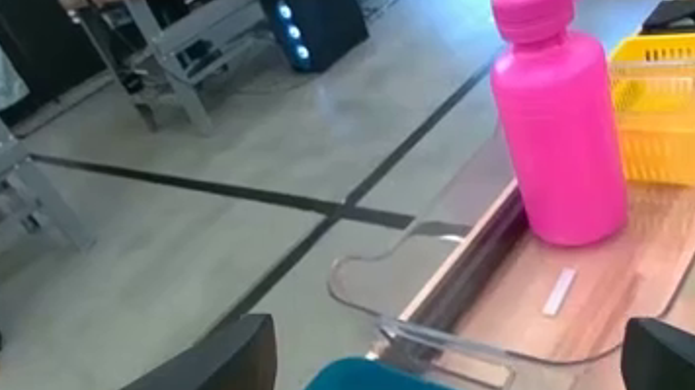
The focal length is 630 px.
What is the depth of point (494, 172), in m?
0.57
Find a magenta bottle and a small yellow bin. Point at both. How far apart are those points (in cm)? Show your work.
Magenta bottle: pixel (549, 75), depth ≈ 37.3 cm
Small yellow bin: pixel (676, 102), depth ≈ 55.5 cm
Difference in the image plane ≈ 15.7 cm
Depth difference = 55.5 - 37.3 = 18.2 cm
Straight-line distance = sqrt(difference in the image plane^2 + depth difference^2) = sqrt(15.7^2 + 18.2^2) = 24.0 cm
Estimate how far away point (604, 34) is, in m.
2.72
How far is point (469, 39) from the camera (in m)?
3.32
